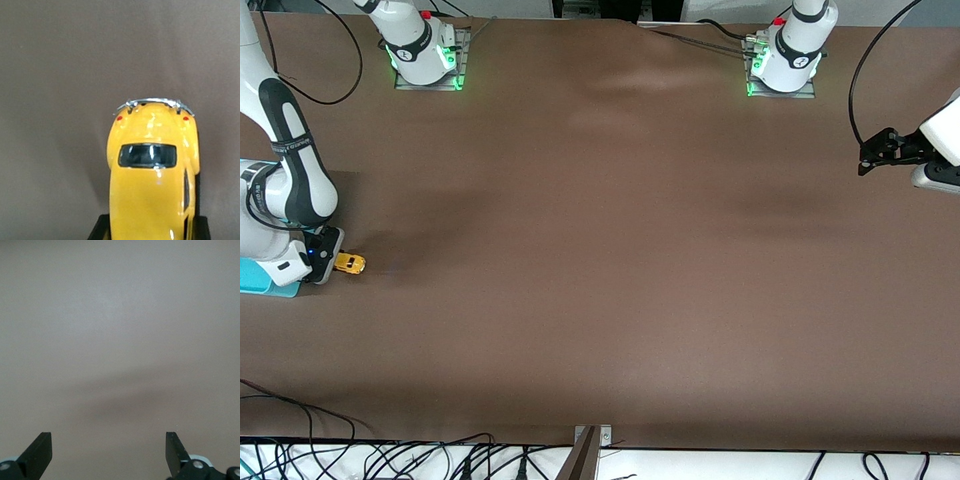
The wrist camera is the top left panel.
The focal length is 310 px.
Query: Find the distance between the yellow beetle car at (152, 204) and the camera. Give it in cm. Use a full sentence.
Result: Seen from the camera, the yellow beetle car at (152, 204) lies at a depth of 13 cm.
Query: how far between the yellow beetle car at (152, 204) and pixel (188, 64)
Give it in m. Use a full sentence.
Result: A string stretched from the yellow beetle car at (152, 204) to pixel (188, 64) would measure 0.07 m.
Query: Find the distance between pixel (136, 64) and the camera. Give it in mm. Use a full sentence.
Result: In camera coordinates, pixel (136, 64) has a depth of 164 mm.
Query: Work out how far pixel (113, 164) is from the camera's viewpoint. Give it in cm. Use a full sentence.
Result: From the lens, pixel (113, 164) is about 14 cm away.
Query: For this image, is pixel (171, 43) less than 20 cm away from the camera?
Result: yes
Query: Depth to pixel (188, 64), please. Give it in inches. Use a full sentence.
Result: In camera coordinates, pixel (188, 64) has a depth of 6 in.
